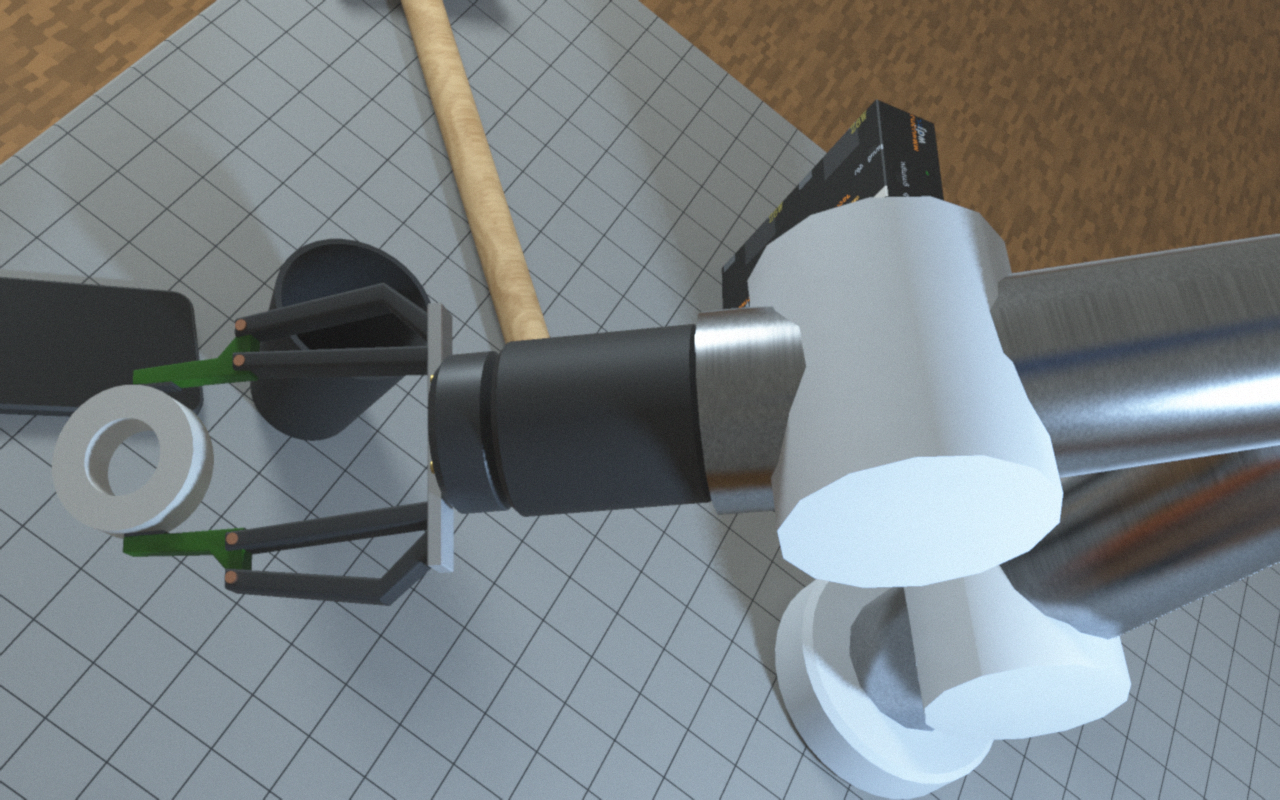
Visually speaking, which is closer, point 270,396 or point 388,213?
point 270,396

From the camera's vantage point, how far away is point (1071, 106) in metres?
2.755

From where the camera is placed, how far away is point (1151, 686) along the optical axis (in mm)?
987

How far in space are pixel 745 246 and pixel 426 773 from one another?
0.401 m

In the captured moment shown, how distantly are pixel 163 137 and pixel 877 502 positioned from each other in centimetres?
48.7

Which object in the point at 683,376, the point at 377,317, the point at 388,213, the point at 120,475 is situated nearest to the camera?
the point at 683,376

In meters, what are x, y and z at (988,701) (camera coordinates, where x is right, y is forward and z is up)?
(0.170, 0.753, -0.147)

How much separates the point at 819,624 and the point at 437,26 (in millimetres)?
425

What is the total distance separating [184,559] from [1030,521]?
38.9 cm

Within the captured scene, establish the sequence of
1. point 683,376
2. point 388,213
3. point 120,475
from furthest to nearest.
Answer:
point 388,213 → point 120,475 → point 683,376

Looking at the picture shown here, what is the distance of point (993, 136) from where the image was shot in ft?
8.486

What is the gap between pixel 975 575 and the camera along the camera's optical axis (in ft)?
2.456

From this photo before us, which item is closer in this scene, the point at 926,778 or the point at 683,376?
the point at 683,376

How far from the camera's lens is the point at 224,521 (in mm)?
736

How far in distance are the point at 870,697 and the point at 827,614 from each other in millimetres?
50

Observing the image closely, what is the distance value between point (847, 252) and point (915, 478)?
89mm

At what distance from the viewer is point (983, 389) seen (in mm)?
522

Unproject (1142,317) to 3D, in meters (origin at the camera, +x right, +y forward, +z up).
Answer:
(0.176, 0.541, 0.029)

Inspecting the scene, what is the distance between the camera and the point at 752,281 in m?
0.595

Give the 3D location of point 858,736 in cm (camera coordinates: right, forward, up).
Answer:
(11.4, 80.8, -17.6)

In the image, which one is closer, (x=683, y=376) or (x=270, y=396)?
(x=683, y=376)

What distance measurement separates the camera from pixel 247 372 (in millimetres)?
618

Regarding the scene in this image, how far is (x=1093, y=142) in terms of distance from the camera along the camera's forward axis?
2.729 m
